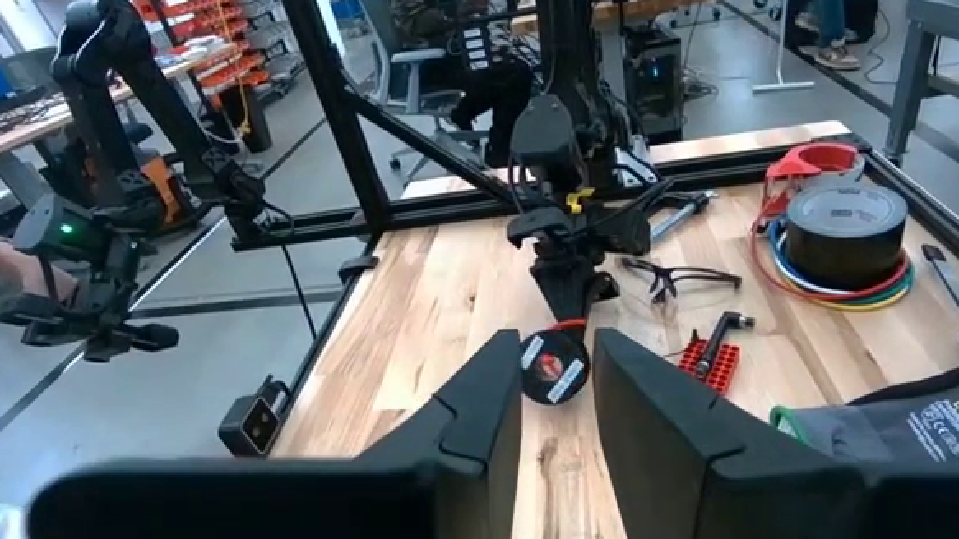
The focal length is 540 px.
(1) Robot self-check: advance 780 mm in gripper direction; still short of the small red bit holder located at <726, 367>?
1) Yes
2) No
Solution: 2
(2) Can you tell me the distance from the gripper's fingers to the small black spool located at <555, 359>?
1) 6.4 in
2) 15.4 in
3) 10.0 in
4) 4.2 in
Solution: 2
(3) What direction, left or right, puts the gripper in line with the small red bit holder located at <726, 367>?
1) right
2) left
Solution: 1
